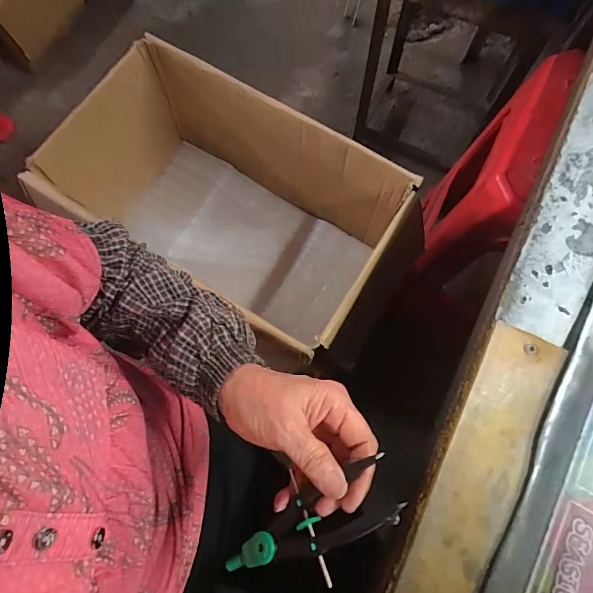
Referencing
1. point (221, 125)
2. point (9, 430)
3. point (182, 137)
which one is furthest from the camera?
point (182, 137)

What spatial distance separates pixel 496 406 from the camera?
0.978 feet

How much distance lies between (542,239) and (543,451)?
0.17 meters

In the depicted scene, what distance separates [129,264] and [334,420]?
23.4 cm

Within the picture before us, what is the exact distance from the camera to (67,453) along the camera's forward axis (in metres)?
0.26

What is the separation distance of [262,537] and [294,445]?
0.245ft

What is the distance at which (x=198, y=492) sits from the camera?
426 mm

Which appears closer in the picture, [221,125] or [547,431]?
[547,431]

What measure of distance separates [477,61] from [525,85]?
704mm

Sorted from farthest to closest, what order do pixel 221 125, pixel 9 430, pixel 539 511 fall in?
pixel 221 125, pixel 539 511, pixel 9 430

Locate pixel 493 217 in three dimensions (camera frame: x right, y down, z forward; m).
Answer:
(0.265, -0.106, 0.535)

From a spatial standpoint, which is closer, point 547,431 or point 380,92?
point 547,431

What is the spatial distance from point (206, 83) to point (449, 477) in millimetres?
637

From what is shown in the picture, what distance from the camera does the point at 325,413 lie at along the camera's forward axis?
0.910ft

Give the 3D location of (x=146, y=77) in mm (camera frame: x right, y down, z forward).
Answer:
(-267, -390, 709)

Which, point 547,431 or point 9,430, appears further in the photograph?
point 547,431

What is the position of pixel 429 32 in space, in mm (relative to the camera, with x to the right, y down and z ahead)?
(420, -830, 1256)

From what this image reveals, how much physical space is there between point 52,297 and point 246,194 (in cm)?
54.6

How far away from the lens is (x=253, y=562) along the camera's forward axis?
276 mm

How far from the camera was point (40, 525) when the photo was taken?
237 mm

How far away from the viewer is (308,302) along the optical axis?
2.365 feet

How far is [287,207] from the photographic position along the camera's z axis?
76.6cm

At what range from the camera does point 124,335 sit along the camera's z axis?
369mm
